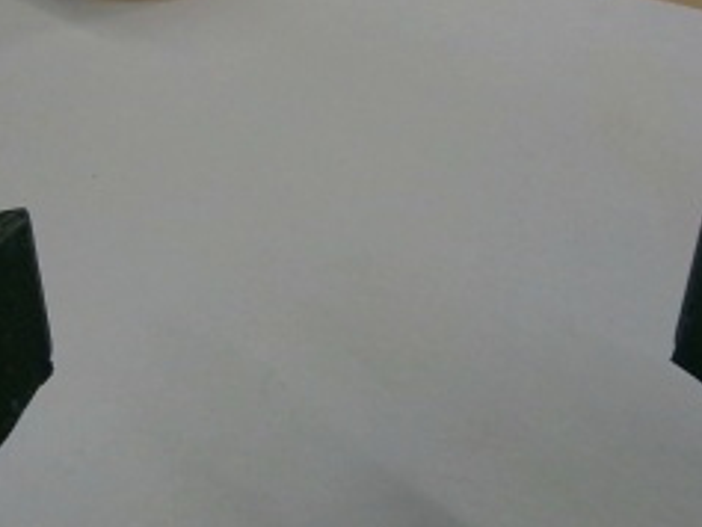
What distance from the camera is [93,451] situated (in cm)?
13.8

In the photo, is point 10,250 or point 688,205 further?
point 688,205

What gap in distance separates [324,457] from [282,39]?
0.702ft

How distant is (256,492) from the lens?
135 mm

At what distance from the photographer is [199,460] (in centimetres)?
13.9

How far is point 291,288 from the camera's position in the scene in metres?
0.179

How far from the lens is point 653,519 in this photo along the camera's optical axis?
0.137 meters

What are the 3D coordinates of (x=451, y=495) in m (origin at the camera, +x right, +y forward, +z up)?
(0.021, 0.137, -0.049)

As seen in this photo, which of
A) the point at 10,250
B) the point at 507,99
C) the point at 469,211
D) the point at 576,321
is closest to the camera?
the point at 10,250

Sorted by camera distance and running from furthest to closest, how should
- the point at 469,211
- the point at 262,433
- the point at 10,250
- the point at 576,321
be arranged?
1. the point at 469,211
2. the point at 576,321
3. the point at 262,433
4. the point at 10,250

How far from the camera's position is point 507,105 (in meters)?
0.262

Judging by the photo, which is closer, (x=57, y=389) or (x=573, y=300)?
(x=57, y=389)

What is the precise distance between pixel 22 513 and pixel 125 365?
39 millimetres

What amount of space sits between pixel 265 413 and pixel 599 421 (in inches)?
3.05

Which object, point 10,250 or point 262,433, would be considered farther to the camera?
point 262,433

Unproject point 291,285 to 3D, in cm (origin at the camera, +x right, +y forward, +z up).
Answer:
(-1.7, 17.9, -0.6)

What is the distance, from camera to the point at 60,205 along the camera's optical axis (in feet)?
0.649

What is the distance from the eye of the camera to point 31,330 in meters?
0.084

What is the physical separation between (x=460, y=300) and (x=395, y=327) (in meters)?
0.021

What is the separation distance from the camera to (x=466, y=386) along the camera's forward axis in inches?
6.23

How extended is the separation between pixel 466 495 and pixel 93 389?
8.8cm

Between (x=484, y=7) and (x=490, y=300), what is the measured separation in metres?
0.219

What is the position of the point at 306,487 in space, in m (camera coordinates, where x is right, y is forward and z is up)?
(-0.010, 0.136, -0.047)
